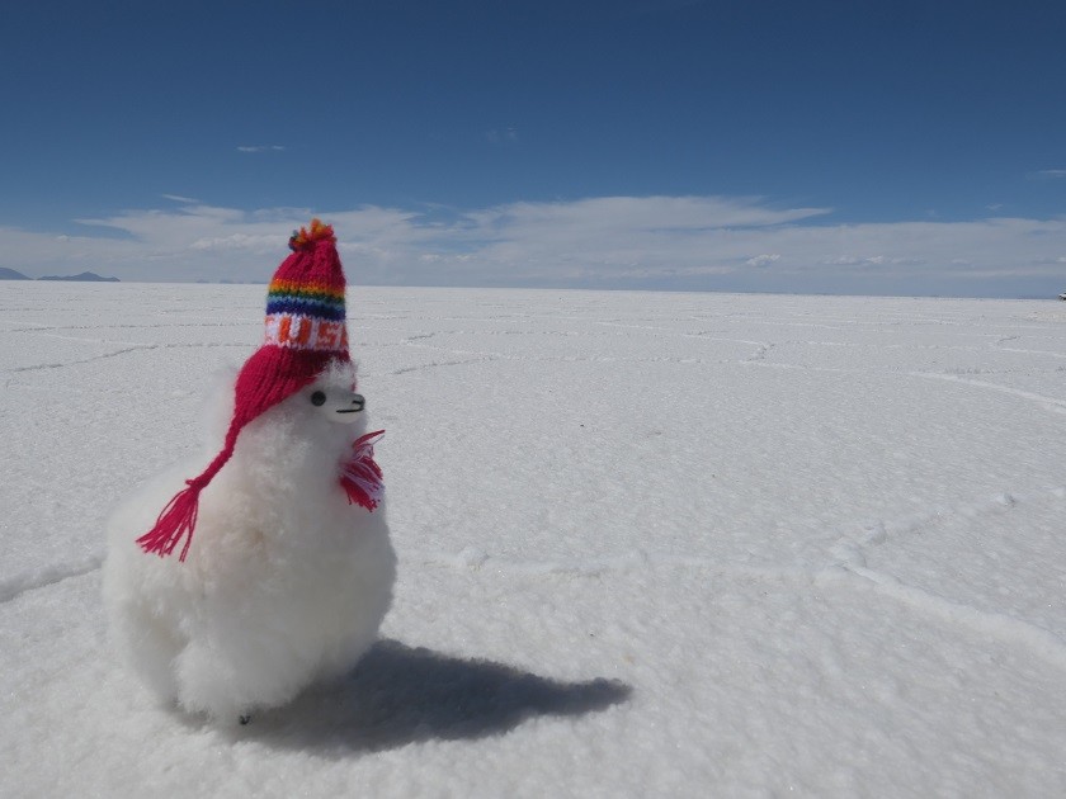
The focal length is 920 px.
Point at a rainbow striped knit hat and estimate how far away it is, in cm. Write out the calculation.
Location: (274, 362)
Opposite edges: (165, 554), (335, 237)
Size in the image = √((335 - 165)² + (554 - 237)²) = 360 px
Physical size ≈ 14.0 cm
Distance from the camera = focal length × physical size / size in the image = 920 × 14.0 / 360 = 35.8 cm
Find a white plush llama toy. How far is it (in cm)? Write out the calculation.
Location: (264, 524)
Opposite edges: (207, 710), (329, 227)
Size in the image = √((329 - 207)² + (710 - 227)²) = 498 px
Physical size ≈ 19.3 cm
Distance from the camera = focal length × physical size / size in the image = 920 × 19.3 / 498 = 35.7 cm
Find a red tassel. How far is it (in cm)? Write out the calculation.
Location: (363, 473)
Opposite edges: (362, 505), (368, 433)
Size in the image = √((368 - 362)² + (505 - 433)²) = 72 px
Physical size ≈ 2.9 cm
Distance from the camera = focal length × physical size / size in the image = 920 × 2.9 / 72 = 37.1 cm
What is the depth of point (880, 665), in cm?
41.3
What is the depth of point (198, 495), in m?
0.345
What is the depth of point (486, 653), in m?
0.426
